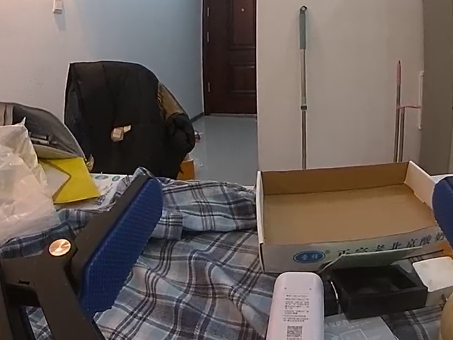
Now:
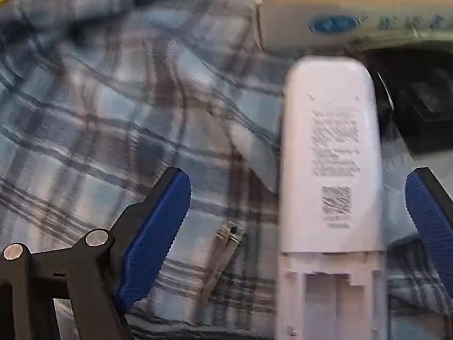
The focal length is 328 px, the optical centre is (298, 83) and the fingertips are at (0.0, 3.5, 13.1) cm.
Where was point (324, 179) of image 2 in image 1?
[288, 322]
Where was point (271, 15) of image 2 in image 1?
[269, 250]
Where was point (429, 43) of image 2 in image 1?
[373, 262]
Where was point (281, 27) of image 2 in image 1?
[275, 258]
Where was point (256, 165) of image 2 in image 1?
[255, 325]
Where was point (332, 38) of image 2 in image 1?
[307, 264]
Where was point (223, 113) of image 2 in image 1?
[238, 299]
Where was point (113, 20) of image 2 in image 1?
[166, 243]
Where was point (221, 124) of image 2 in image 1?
[236, 305]
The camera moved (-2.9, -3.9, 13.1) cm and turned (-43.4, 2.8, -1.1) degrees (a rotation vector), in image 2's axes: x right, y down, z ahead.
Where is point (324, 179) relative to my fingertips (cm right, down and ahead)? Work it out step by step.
Match in image 1: (288, 322)
Lens distortion: too large to triangulate
Estimated depth ≈ 11.5 cm
Right of the camera ≈ 1.0 cm
Down from the camera ≈ 3.5 cm
Offset = (right, down, depth) − fingertips = (1.0, 3.5, 11.5) − (0.0, 3.5, 13.1) = (1.0, 0.0, -1.6) cm
Between the fingers? yes
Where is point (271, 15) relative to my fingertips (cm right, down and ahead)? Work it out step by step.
Match in image 1: (269, 250)
Lens distortion: too large to triangulate
Estimated depth ≈ 18.4 cm
Right of the camera = (x − centre x) × depth ÷ focal length = (271 − 298) × 18.4 ÷ 328 = -1.5 cm
Down from the camera = (y − centre y) × depth ÷ focal length = (15 − 83) × 18.4 ÷ 328 = -3.8 cm
Offset = (right, down, depth) − fingertips = (-1.5, -3.8, 18.4) − (0.0, 3.5, 13.1) = (-1.5, -7.3, 5.3) cm
Between the fingers? no
